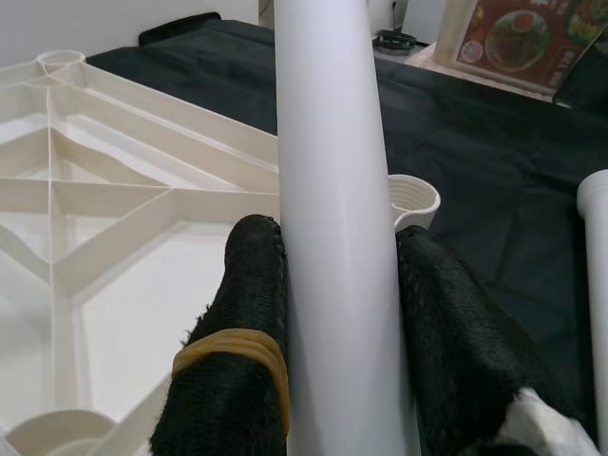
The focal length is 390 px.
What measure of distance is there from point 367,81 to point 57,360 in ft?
0.670

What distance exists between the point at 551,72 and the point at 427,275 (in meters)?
0.680

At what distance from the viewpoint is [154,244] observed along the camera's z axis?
0.288 meters

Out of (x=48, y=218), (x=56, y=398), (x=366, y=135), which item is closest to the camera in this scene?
(x=366, y=135)

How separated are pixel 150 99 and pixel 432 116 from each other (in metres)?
0.351

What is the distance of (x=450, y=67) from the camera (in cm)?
67.7

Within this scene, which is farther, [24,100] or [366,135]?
[24,100]

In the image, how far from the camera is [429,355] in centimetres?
6.5

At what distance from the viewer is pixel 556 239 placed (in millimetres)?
341

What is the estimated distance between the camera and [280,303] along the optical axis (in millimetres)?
71

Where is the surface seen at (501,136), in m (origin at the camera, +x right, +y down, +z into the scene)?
(0.247, -0.111, 0.483)

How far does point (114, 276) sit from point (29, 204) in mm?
100

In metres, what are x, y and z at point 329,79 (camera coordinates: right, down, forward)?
(0.006, -0.035, 0.092)

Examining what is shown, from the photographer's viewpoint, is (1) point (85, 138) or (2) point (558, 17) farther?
(2) point (558, 17)

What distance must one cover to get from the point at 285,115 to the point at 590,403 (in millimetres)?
264

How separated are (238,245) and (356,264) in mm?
26

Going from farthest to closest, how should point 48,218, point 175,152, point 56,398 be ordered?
point 175,152 > point 48,218 > point 56,398

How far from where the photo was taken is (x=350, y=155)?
0.087 meters

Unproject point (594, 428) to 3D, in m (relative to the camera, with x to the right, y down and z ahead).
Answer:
(0.166, 0.118, 0.222)

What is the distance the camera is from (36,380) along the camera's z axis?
8.10 inches

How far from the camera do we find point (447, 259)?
0.075 meters

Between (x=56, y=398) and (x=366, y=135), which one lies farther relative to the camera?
(x=56, y=398)

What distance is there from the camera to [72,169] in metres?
0.332
